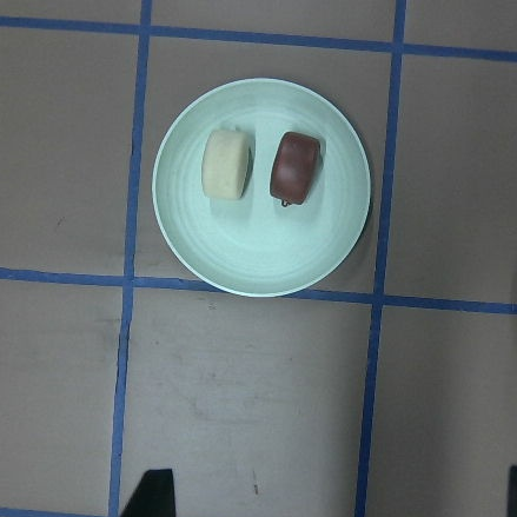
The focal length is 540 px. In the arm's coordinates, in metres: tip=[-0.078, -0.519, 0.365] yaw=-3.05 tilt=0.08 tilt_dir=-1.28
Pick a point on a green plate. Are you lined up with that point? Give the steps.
Green plate: pixel (251, 246)
Where the gripper would land: (314, 333)
Gap right in the image: about -0.061 m
Gap up in the image: about 0.084 m
Image right, in the arm's axes = (cos(yaw), sin(yaw)) = (cos(-3.05), sin(-3.05)) = (-0.996, -0.091)
Image up, in the arm's axes = (-sin(yaw), cos(yaw)) = (0.091, -0.996)
Move = gap right * image right + gap up * image up = -0.061 * (-0.996, -0.091) + 0.084 * (0.091, -0.996) = (0.068, -0.078) m
New position = tip + move = (-0.078, -0.519) + (0.068, -0.078) = (-0.010, -0.597) m
Length of the move = sqrt(0.068^2 + (-0.078)^2) = 0.103 m
Lined up (within 0.02 m)? 0.103 >= 0.02, so no
